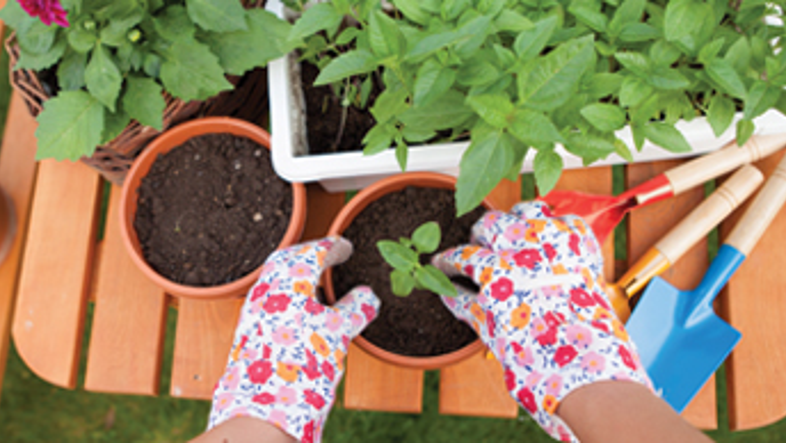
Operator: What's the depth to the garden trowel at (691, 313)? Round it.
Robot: 26 inches
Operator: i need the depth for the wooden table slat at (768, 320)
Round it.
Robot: 26 inches
